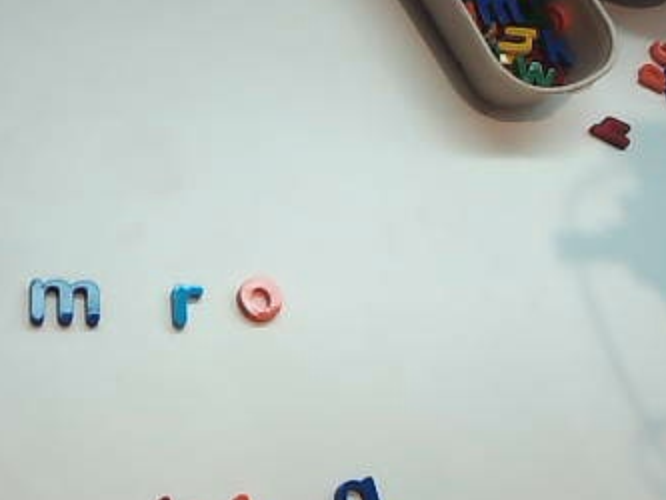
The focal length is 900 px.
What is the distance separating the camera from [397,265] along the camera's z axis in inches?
21.61

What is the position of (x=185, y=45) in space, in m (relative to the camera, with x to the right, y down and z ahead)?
(-0.092, -0.127, 0.567)

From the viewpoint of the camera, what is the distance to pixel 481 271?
1.874 feet

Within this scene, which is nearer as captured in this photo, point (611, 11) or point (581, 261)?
point (581, 261)

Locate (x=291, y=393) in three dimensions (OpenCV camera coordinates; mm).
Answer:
(-22, 76, 482)

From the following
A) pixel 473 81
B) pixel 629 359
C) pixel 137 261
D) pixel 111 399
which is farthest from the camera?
pixel 473 81

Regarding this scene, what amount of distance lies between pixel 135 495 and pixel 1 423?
0.07m

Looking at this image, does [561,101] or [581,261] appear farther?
[561,101]

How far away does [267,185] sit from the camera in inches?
21.27

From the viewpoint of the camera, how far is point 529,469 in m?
0.51

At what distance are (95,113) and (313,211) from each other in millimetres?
137

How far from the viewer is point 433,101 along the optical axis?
627mm

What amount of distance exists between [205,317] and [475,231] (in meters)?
0.20

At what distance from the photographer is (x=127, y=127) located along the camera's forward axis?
0.52 m

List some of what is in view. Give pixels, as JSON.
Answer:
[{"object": "orange ring", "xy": [259, 299]}]

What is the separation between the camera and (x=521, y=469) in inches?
20.15

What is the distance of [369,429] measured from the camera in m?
0.49

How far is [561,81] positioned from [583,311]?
172mm
